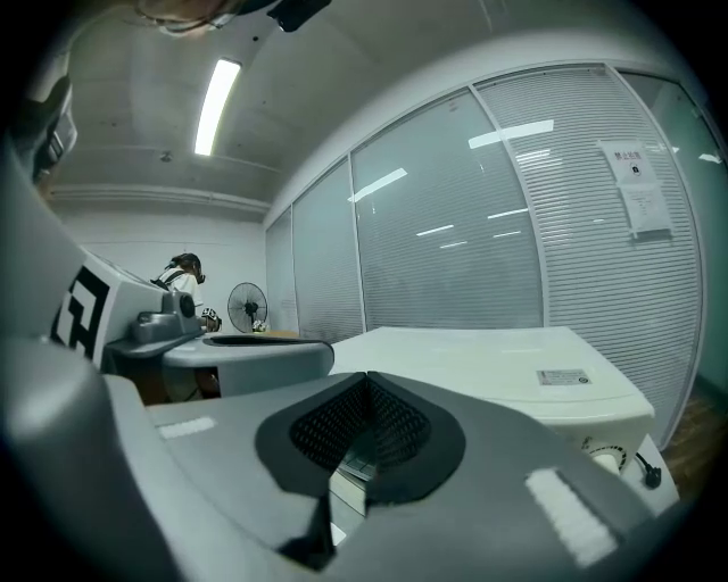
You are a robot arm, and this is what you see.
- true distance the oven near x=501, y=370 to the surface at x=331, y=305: 4.7 feet.
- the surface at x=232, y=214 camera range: 7.9 feet.
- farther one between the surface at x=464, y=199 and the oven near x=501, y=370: The surface at x=464, y=199.
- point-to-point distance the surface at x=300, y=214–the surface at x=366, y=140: 3.5 feet.
